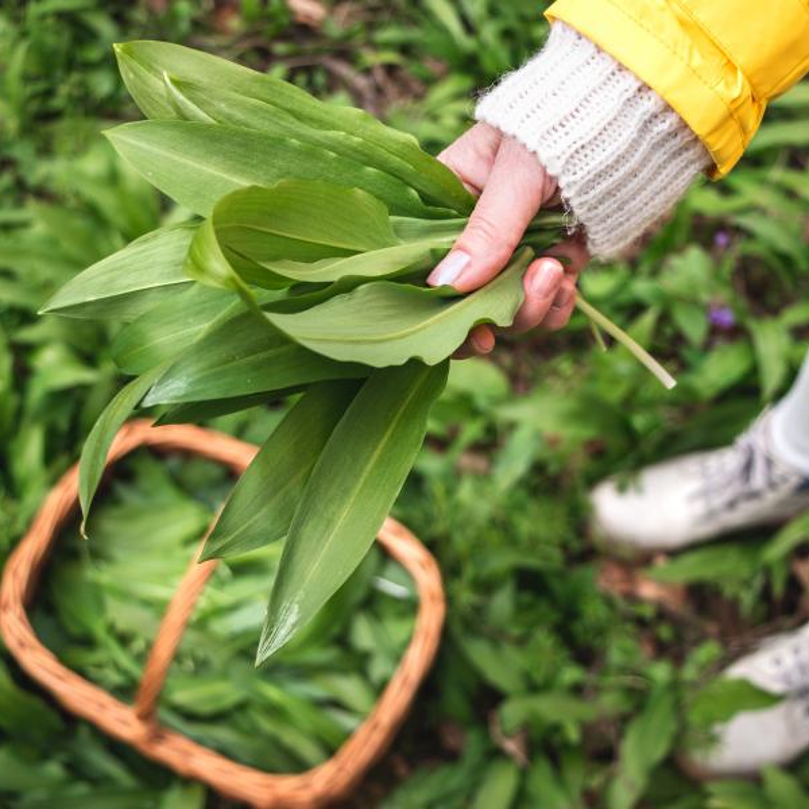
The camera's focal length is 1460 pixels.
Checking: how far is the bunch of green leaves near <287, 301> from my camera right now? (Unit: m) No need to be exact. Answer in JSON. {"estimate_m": 0.58}
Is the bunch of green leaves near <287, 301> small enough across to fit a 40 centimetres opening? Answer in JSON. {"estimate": true}
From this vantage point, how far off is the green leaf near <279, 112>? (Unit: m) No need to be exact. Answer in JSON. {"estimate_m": 0.63}
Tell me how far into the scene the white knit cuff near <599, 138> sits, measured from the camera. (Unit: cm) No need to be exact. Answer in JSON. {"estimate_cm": 61}
